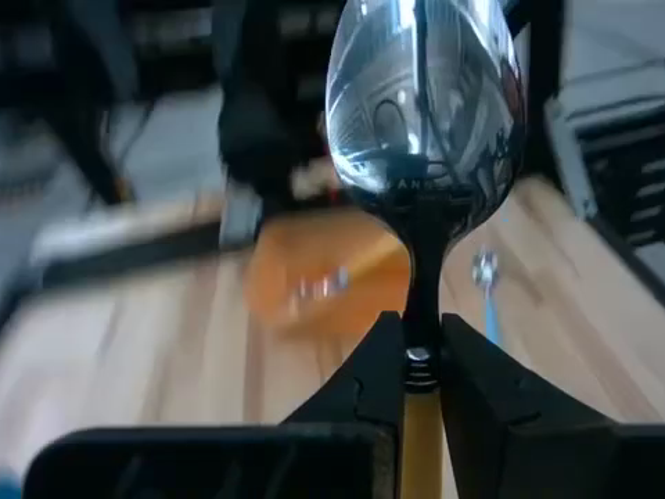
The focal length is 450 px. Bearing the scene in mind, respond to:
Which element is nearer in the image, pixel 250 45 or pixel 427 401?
pixel 427 401

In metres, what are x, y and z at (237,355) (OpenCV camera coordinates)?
(-0.097, 0.109, 0.475)

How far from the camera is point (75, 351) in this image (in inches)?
21.23

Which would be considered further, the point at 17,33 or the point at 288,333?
the point at 288,333

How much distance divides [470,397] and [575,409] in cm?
1.6

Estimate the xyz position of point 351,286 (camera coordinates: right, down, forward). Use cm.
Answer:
(1.9, 3.5, 43.1)

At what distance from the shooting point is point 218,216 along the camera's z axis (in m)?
0.671

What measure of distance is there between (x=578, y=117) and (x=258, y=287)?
0.542m

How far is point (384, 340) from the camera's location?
8.7 cm

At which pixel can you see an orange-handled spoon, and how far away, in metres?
(420, 103), 0.086 metres

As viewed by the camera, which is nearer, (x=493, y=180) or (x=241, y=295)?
(x=493, y=180)

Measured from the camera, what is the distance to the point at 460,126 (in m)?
0.086

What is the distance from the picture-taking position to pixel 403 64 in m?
0.086

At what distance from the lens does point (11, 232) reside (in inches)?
108.81

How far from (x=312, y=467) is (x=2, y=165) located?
4.340 metres

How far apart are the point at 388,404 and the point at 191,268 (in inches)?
22.83

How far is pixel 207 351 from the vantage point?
0.491m

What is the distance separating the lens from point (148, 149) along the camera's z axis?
317.9 centimetres
